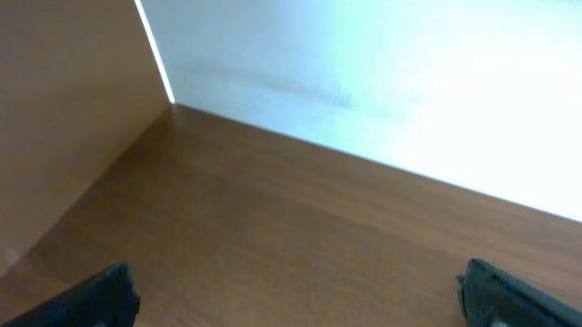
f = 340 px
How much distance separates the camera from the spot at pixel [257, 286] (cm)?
about 52.3 cm
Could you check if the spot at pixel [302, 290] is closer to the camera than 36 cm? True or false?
false
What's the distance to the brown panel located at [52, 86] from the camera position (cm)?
about 53.0 cm
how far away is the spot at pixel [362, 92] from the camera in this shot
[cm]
about 57.6 cm
